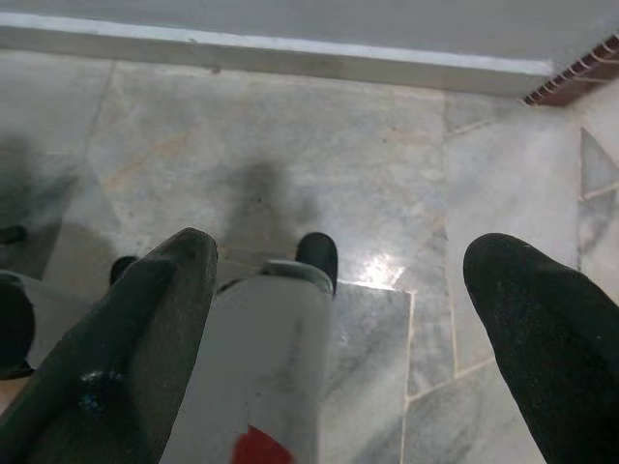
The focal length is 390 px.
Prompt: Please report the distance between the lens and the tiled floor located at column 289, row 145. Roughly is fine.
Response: 0.64 meters

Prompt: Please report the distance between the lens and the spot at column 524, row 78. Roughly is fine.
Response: 0.56 meters

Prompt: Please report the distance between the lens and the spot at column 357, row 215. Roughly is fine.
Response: 0.63 meters

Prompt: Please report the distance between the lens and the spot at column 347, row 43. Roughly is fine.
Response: 0.54 meters

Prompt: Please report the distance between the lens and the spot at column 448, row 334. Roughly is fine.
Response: 0.61 meters

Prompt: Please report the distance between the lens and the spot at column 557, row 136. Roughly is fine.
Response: 0.62 meters

